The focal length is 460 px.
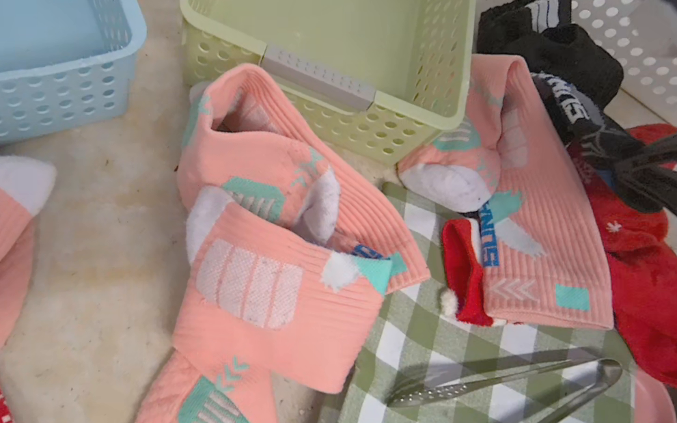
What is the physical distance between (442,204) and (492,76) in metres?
0.101

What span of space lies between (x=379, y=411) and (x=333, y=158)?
0.515 ft

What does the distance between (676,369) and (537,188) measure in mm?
157

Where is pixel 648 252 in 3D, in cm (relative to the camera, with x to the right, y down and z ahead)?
(21.7, 2.6, 40.4)

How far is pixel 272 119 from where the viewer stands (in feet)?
0.990

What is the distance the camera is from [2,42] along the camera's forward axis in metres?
0.299

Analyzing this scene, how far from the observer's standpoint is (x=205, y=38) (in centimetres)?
29.8

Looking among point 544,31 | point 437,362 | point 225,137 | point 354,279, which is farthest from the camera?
point 544,31

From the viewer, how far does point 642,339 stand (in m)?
0.409

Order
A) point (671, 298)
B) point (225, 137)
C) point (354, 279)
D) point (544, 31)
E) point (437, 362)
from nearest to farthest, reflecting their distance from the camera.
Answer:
point (225, 137), point (354, 279), point (437, 362), point (671, 298), point (544, 31)

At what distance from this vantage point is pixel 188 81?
349 mm

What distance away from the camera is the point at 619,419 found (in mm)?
395

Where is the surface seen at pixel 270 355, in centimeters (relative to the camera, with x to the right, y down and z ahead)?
(-4.3, 8.0, 27.7)

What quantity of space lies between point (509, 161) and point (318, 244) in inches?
7.32

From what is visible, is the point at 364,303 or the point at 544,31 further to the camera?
the point at 544,31

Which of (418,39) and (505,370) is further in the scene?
(418,39)

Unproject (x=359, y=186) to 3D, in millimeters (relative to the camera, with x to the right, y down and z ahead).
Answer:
(11, -16, 320)

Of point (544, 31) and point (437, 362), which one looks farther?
point (544, 31)

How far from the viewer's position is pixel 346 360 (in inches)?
11.44

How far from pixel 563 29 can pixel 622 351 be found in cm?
25.1

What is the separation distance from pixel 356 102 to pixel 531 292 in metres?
0.170

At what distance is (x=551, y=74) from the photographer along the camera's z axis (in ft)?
1.476

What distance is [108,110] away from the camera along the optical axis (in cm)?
30.5
